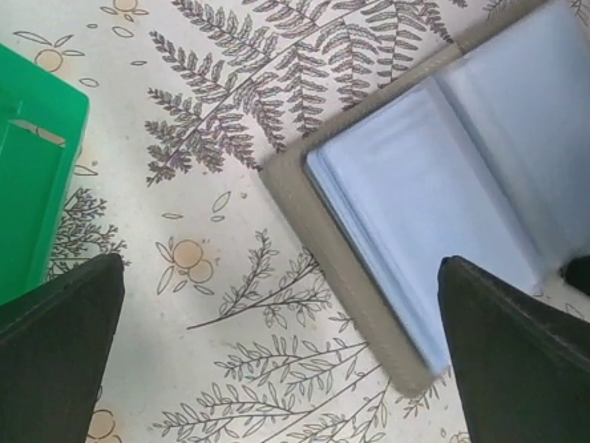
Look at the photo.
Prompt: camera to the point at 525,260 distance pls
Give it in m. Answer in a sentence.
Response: The estimated depth of the point at 525,260 from the camera is 0.233 m.

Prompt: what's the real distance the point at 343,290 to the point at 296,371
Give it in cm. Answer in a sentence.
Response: Between the point at 343,290 and the point at 296,371, the distance is 3.4 cm.

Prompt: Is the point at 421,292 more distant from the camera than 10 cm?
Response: Yes

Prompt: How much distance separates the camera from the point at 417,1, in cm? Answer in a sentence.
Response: The point at 417,1 appears at a camera distance of 23.7 cm.

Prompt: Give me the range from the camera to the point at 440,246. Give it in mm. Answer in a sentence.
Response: The point at 440,246 appears at a camera distance of 219 mm.

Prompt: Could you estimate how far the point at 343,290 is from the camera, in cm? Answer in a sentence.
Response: Along the camera's viewing axis, the point at 343,290 is 21.6 cm out.

